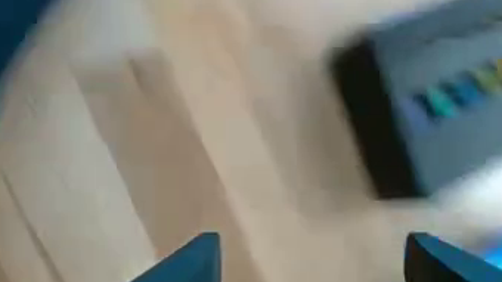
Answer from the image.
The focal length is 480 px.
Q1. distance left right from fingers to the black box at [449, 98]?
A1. Right: 0.09 m.

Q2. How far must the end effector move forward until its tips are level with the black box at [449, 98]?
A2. 0.17 m.

